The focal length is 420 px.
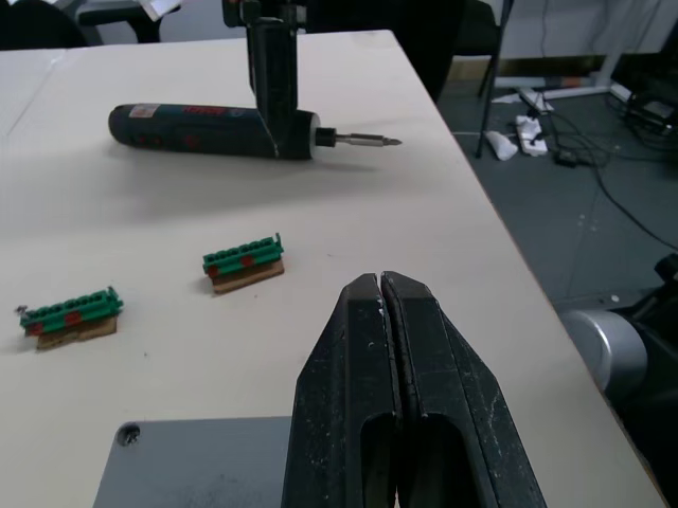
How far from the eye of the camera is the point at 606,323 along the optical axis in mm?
332

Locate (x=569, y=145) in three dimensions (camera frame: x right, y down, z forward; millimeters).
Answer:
(808, -372, 1423)

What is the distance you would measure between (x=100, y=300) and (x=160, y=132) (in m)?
0.148

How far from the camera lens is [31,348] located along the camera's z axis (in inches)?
8.51

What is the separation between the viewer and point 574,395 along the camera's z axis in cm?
19.5

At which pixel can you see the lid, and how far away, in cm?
(191, 467), 12.5 cm

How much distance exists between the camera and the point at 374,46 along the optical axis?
1.588ft

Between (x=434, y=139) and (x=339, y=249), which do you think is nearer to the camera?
(x=339, y=249)

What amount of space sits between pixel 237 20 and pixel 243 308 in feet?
0.525

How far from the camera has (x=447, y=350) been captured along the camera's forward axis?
67 mm

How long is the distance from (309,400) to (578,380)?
0.190 metres

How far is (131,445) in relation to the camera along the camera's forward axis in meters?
0.130

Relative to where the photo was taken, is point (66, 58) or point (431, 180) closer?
point (431, 180)

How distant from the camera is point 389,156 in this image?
32.5 centimetres

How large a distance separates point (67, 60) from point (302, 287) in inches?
17.55

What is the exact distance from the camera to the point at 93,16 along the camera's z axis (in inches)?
34.19

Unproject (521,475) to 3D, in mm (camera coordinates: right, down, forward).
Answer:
(25, 30, 54)

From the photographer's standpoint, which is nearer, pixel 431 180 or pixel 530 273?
pixel 530 273
